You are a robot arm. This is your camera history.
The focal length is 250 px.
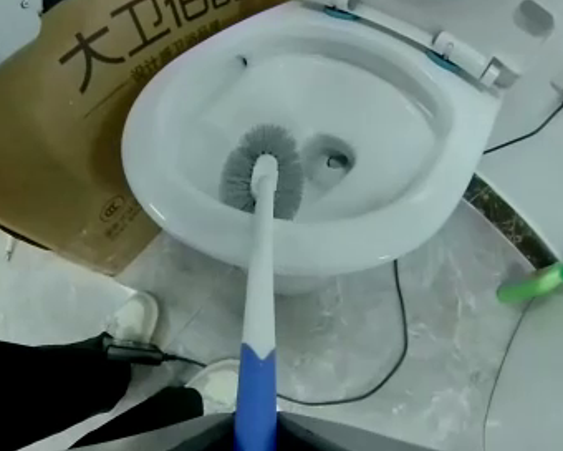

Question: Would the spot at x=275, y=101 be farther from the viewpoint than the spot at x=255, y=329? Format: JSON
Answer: {"value": true}

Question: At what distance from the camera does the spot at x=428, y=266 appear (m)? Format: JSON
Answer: {"value_m": 0.576}

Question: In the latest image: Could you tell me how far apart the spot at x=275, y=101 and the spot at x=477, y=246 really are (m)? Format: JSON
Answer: {"value_m": 0.640}

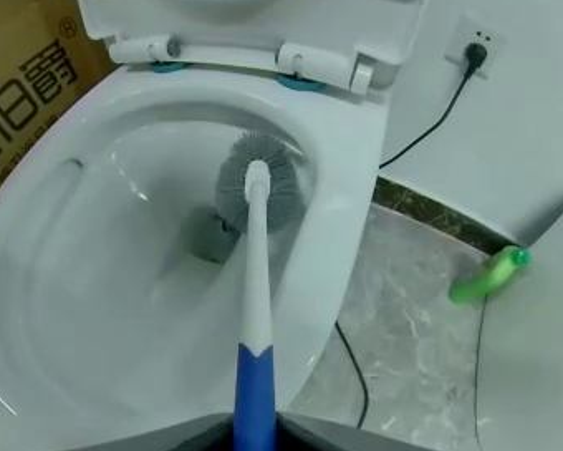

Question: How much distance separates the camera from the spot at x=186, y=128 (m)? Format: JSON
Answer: {"value_m": 0.317}

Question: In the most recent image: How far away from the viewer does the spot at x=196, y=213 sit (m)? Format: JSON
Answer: {"value_m": 0.373}

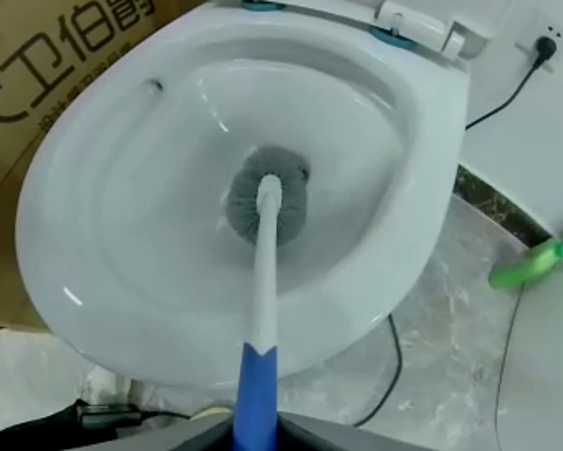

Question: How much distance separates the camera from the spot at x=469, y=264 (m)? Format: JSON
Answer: {"value_m": 0.553}

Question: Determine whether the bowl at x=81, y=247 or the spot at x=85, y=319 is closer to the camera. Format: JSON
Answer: {"value": "spot at x=85, y=319"}

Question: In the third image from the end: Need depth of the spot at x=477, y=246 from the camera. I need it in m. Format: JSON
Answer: {"value_m": 0.616}

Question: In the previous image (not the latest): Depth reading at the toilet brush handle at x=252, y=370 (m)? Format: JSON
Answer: {"value_m": 0.093}

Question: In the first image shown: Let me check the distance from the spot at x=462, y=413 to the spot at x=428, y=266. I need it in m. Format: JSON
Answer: {"value_m": 0.371}

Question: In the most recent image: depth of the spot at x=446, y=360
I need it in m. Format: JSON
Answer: {"value_m": 0.440}

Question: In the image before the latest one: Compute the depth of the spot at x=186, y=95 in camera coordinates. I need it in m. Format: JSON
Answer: {"value_m": 0.269}

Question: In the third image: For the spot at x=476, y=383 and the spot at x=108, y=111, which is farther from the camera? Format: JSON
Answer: {"value": "spot at x=476, y=383"}

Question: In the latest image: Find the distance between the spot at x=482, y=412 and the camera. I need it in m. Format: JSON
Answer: {"value_m": 0.384}

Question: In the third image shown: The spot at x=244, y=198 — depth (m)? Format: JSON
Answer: {"value_m": 0.212}

